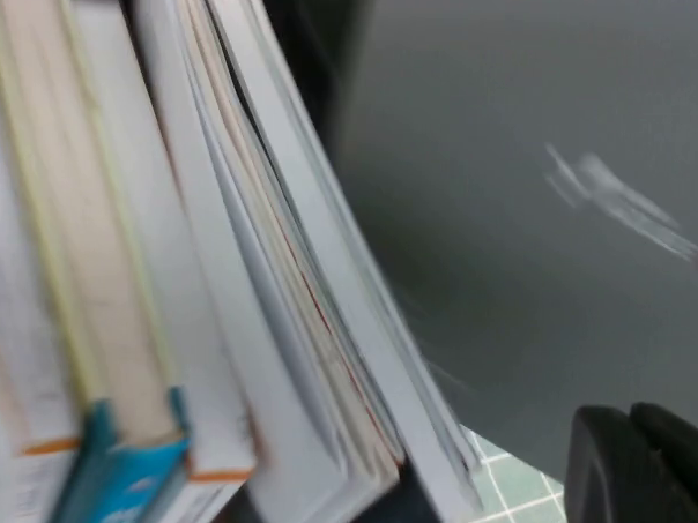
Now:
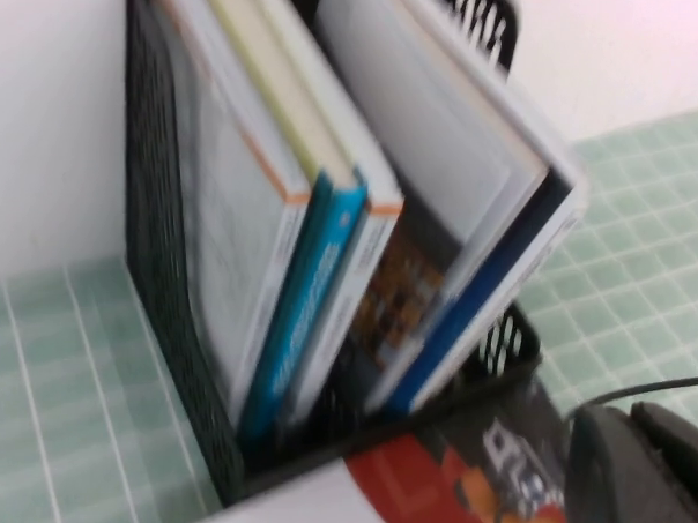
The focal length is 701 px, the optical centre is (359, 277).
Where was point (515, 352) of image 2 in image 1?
out of view
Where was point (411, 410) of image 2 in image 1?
out of view
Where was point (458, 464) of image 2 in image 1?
out of view
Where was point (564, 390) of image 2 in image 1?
out of view
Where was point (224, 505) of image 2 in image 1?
out of view
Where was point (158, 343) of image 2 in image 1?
out of view
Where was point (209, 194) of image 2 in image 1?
out of view
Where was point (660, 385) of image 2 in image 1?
out of view
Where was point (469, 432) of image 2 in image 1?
out of view
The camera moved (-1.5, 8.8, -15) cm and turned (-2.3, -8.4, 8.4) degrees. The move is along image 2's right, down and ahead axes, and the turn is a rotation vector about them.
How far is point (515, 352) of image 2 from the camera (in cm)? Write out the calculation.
Same point in image 1: out of view, so can't triangulate
Depth by eye ≈ 57.3 cm
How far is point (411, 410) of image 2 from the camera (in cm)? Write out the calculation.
Same point in image 1: out of view, so can't triangulate
Depth by eye ≈ 51.4 cm
